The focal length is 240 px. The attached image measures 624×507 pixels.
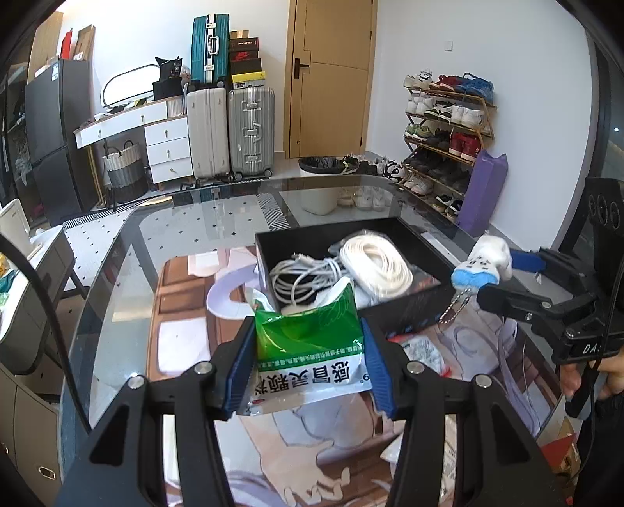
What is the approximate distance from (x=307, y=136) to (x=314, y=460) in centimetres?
251.8

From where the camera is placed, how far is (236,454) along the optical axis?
0.130 meters

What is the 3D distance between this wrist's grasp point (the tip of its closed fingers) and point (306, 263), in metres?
0.116

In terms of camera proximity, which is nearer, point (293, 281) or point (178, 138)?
point (293, 281)

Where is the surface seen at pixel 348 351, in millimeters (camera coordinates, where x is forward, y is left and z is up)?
(109, -18, -44)

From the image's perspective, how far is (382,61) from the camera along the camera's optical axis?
1.741 metres

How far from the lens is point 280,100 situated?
188.5 cm

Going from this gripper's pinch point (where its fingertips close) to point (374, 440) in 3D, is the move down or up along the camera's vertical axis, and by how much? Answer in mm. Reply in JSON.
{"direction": "down", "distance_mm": 108}

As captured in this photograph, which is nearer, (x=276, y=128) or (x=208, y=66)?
(x=208, y=66)

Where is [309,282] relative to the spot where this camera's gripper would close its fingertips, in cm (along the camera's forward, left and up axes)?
(11.8, 0.1, 1.1)

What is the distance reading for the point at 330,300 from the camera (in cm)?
12.2

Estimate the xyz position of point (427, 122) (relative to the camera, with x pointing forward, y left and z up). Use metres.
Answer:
(1.498, -0.917, 1.079)

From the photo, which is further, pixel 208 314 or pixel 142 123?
pixel 142 123

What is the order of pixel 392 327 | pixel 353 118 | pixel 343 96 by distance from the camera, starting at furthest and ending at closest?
pixel 353 118 > pixel 343 96 > pixel 392 327

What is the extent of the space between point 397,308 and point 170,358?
21.2 centimetres

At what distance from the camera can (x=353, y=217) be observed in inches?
17.48

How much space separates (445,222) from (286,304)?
43.0 centimetres

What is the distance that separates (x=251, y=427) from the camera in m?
0.150

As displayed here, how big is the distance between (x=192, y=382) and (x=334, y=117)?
2603mm

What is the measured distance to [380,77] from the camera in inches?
73.15

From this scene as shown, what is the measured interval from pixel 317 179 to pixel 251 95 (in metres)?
1.318

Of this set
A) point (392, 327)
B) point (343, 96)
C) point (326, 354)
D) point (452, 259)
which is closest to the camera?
point (326, 354)

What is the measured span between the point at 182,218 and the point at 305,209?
245 mm

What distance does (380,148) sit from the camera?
7.440 ft

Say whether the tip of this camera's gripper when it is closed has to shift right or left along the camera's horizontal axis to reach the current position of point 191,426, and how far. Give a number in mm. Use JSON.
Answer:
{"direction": "left", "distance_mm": 33}

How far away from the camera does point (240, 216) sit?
420 millimetres

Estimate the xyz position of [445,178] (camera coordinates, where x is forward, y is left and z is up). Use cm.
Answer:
(137.3, -91.4, 55.2)
